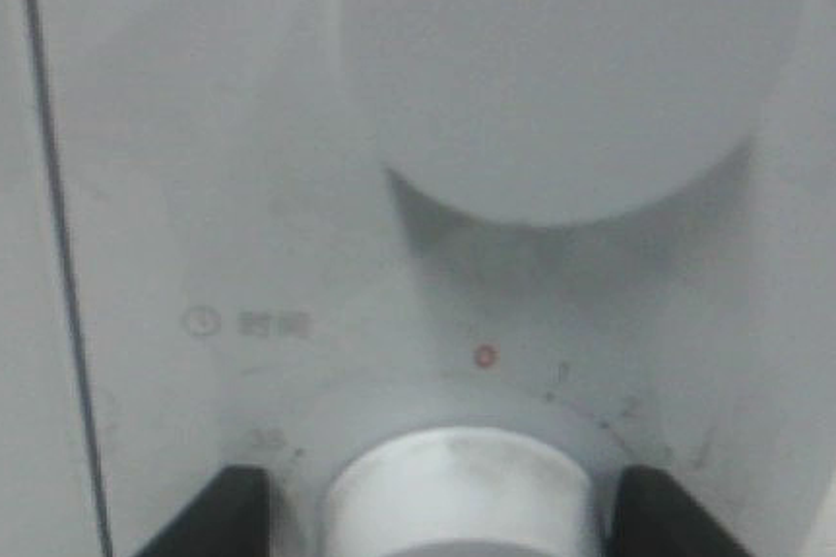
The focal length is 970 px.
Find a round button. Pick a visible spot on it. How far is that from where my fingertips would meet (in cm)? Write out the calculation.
Where the fingertips would meet: at (441, 537), depth ≈ 12.0 cm
Round button: at (565, 28), depth ≈ 7.4 cm
Ahead = object depth - fingertip depth = 7.4 - 12.0 = -4.6 cm
Right of the fingertips ≈ 0.9 cm
Down from the fingertips ≈ -5.1 cm
Straight-line distance = √(ahead² + right² + down²) = √((-4.6)² + 0.9² + (-5.1)²) = 6.9 cm
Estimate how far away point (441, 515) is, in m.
0.106
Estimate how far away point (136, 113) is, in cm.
9.4
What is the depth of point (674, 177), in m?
0.082
